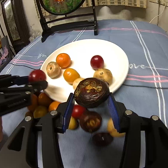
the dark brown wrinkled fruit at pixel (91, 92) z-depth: 10.6 cm
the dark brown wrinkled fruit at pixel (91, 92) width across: 4.1 cm
